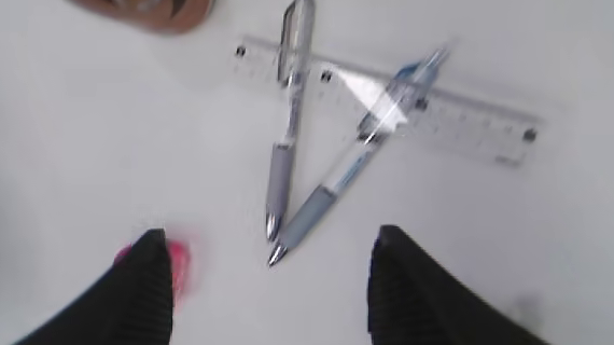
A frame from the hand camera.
Without moving the gripper, would the sharpener at <180, 265> need to be moved left to get in line with it?
A. Yes
B. No
B. No
In the frame, is the pens at <290, 132> right or left of the jaws?
A. right
B. left
A. right
Down or up in the image: which way moves the gripper toward the sharpener at <180, 265>?
A. up
B. down
B. down
For reaching the sharpener at <180, 265>, does the pens at <290, 132> go up or down in the picture?
A. down
B. up
A. down
